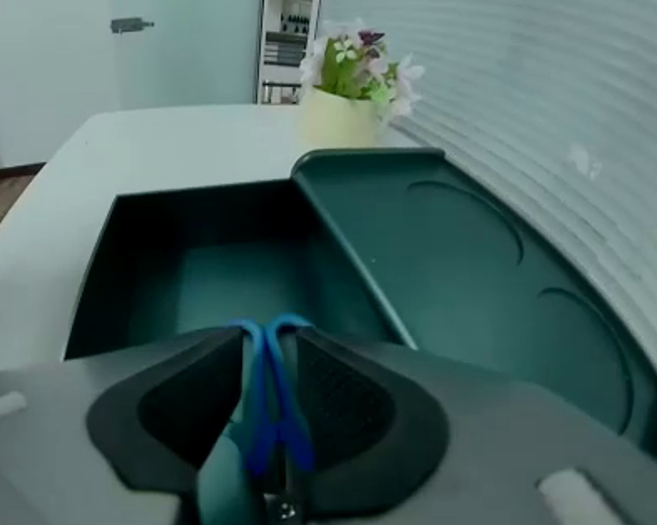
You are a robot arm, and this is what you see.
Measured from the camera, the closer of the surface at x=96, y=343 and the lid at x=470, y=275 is the surface at x=96, y=343.
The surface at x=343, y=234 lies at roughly 13.5 centimetres from the camera.
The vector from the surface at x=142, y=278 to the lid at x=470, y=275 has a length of 20.4 centimetres.
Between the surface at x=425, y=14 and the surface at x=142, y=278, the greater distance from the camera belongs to the surface at x=425, y=14.
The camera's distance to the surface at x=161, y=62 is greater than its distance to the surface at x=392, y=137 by 49.8 centimetres.
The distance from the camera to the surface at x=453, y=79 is 37.3 centimetres.
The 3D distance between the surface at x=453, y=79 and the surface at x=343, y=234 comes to 44.8 centimetres.
